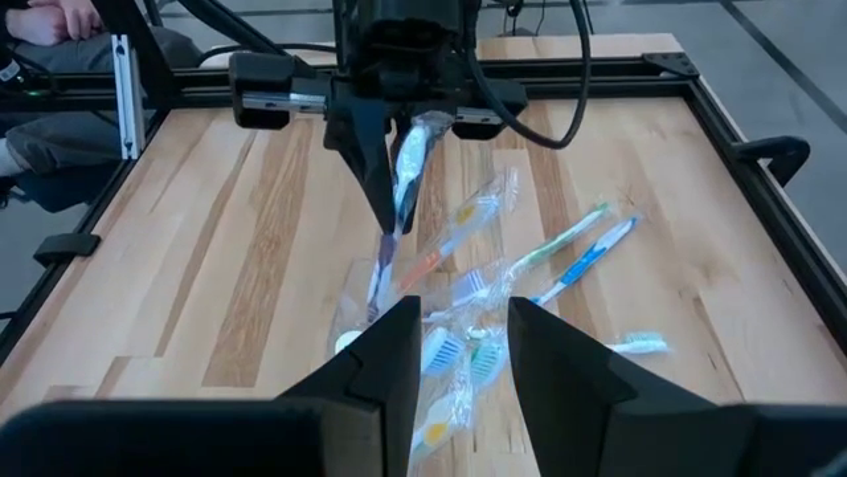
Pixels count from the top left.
For the fingertips to be even with the brush at (408, 164), the arm must advance 150 millimeters.
The side offset from the fingertips to the brush at (408, 164) works out to 20 millimeters left.
